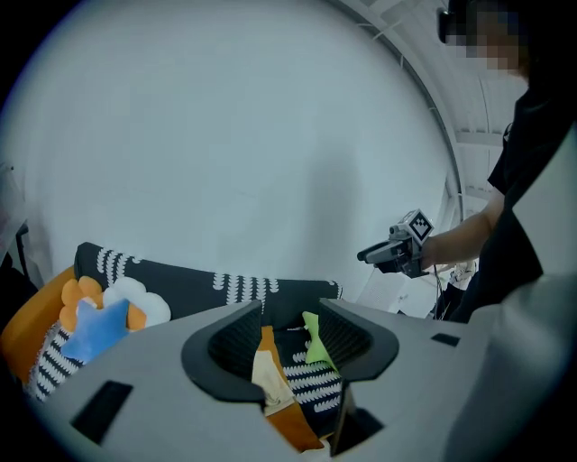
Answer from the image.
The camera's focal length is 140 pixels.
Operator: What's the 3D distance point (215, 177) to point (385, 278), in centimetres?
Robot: 128.8
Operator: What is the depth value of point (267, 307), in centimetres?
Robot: 63.3
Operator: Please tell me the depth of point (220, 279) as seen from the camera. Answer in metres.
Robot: 0.565
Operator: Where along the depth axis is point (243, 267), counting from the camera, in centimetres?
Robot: 62.9
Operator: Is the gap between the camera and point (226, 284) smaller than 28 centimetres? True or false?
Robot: false
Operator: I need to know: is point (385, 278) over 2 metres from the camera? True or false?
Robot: false
